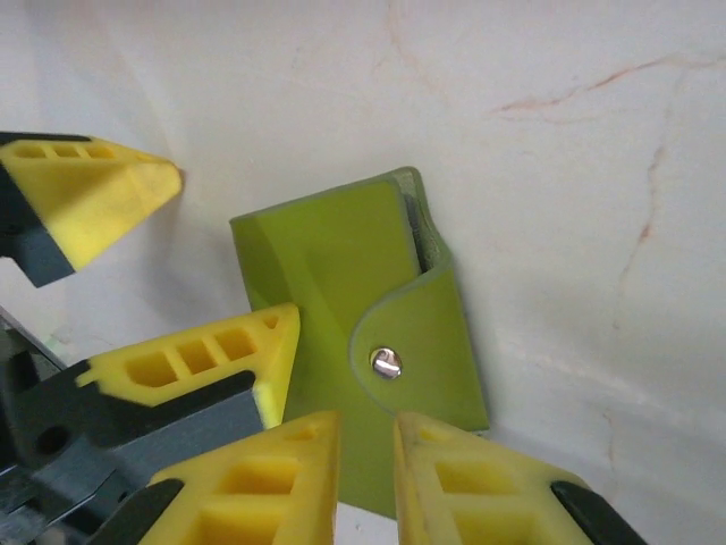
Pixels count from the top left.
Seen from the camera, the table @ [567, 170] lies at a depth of 105 millimetres.
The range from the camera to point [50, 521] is 96 millimetres.
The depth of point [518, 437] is 128 millimetres.
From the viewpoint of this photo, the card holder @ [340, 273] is 134 millimetres away.
